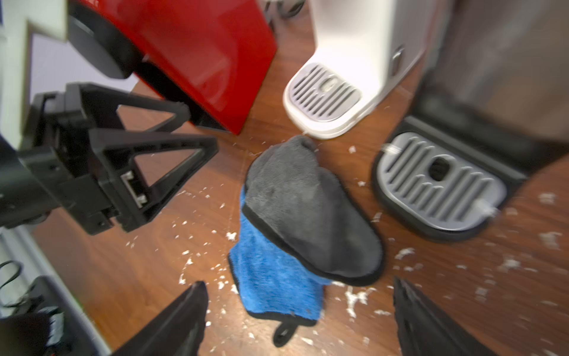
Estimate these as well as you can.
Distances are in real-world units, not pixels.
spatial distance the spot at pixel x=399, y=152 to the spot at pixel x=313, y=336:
8 inches
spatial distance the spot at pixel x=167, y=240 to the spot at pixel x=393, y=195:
12 inches
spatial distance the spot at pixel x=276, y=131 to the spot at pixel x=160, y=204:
7 inches
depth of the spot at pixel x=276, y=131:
12 inches
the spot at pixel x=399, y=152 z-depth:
8 inches
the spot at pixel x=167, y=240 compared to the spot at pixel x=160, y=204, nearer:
the spot at pixel x=160, y=204
